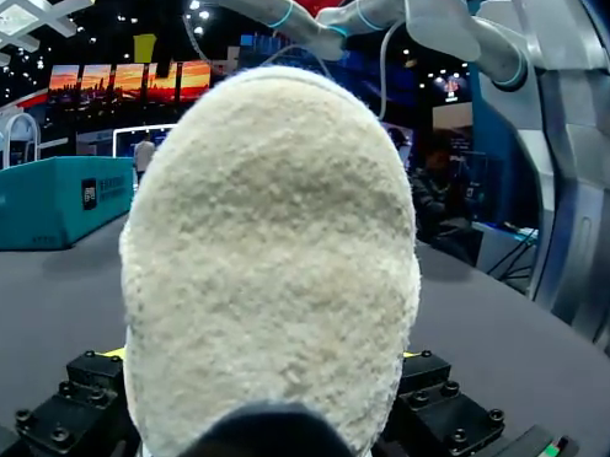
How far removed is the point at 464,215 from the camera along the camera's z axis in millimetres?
1464

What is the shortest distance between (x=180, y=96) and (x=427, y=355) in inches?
198.60

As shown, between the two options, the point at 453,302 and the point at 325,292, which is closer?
the point at 325,292

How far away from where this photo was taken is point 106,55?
298.0cm

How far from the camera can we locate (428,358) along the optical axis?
0.253ft

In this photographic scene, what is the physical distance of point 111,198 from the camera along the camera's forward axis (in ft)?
1.422

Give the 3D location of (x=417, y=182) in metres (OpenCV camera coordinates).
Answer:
(0.749, -0.311, 1.598)

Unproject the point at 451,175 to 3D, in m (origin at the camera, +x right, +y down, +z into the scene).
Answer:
(1.011, -0.377, 1.554)

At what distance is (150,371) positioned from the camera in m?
0.040

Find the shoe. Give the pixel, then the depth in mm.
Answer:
[267,263], 44 mm

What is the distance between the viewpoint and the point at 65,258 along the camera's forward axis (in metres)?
0.231

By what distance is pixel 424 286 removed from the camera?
25.6cm

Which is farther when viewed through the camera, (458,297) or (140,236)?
(458,297)

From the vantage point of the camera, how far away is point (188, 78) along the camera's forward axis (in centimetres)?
382.7

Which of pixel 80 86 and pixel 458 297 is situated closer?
pixel 458 297

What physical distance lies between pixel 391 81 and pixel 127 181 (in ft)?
10.584

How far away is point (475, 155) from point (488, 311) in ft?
7.208

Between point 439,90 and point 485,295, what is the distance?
392.4 cm
